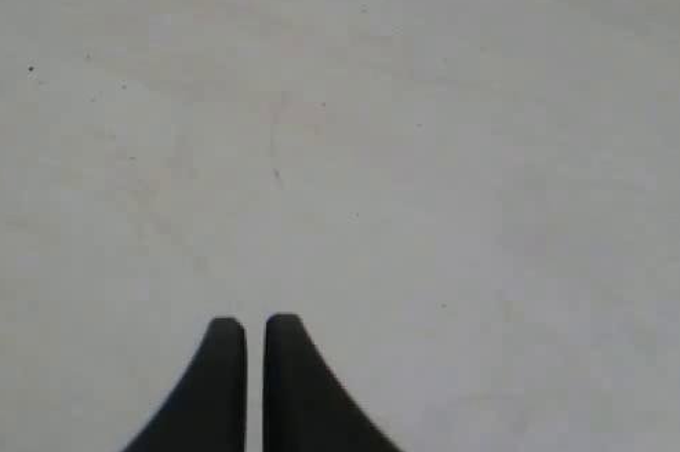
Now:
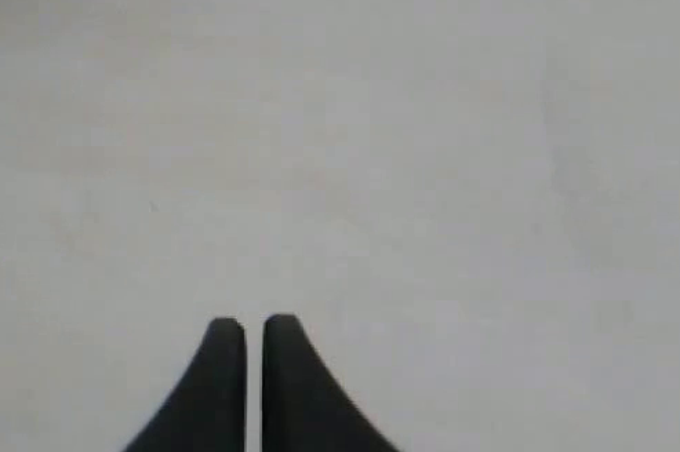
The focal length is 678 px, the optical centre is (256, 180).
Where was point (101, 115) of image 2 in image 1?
[233, 34]
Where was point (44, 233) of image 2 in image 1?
[114, 202]
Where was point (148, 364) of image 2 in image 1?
hidden
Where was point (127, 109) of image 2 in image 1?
[274, 34]
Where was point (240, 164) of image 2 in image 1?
[426, 167]
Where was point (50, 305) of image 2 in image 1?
[101, 314]
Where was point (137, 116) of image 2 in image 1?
[286, 49]
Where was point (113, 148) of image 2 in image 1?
[240, 92]
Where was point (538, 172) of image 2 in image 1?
out of view
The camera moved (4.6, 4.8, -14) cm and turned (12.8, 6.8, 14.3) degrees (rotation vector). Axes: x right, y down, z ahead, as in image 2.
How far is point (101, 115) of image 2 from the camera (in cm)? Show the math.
In image 1: (233, 34)
Lens distortion: small
Corrected for the turn = (233, 34) rotated by (-12.8, -6.8, -14.3) degrees = (137, 205)
Shift in y = 205 - 115 = 90 px
Pixels from centre = 205 - 180 = 25 px
Depth = (focal length * move down - pixels from centre * move ahead) / shift = (678 * 4.8 - 25 * (-14)) / 90 = (3254.4 - (-350)) / 90 = 3604.4 / 90 = 40.0 cm
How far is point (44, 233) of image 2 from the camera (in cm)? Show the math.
In image 1: (114, 202)
Lens distortion: small
Corrected for the turn = (114, 202) rotated by (-12.8, -6.8, -14.3) degrees = (51, 407)
Shift in y = 407 - 233 = 174 px
Pixels from centre = 407 - 180 = 227 px
Depth = (focal length * move down - pixels from centre * move ahead) / shift = (678 * 4.8 - 227 * (-14)) / 174 = (3254.4 - (-3178)) / 174 = 6432.4 / 174 = 37.0 cm
